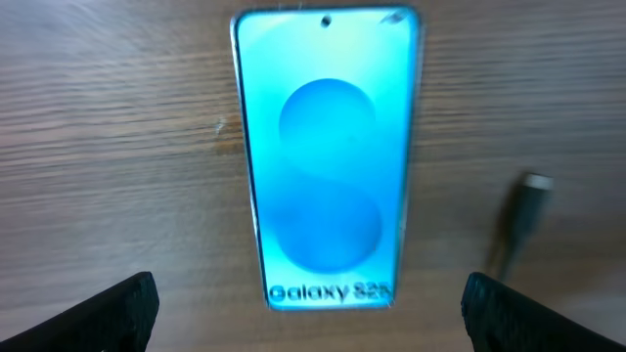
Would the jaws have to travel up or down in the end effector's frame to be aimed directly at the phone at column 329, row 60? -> up
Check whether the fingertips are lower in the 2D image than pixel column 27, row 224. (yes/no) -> yes
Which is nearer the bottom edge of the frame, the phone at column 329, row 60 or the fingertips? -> the fingertips
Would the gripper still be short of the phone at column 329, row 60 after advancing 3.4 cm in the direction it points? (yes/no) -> yes
